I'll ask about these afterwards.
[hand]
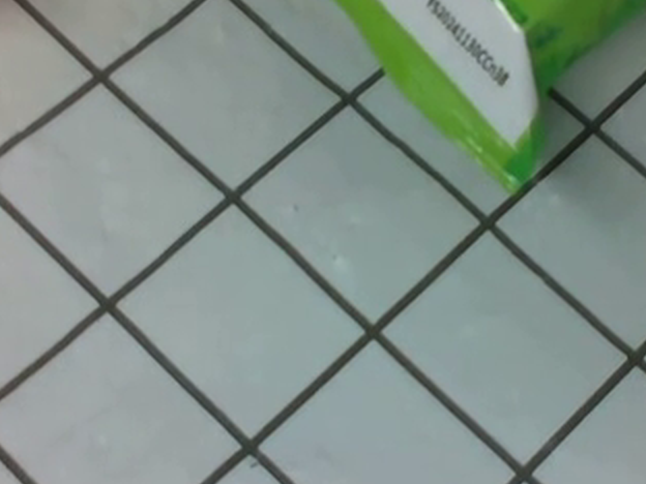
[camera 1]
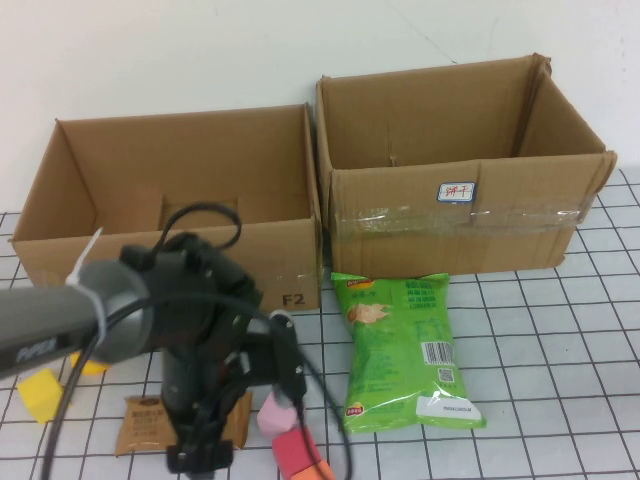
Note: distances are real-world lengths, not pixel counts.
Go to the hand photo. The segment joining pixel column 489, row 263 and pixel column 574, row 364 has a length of 1.2 in.
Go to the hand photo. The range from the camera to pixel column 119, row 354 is 11.0 in.
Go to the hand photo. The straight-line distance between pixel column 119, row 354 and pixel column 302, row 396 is 1.6 in.
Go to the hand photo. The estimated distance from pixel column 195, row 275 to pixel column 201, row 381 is 1.0 in.
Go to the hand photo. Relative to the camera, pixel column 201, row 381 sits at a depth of 10.9 in.
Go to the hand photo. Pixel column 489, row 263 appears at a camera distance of 11.4 in.
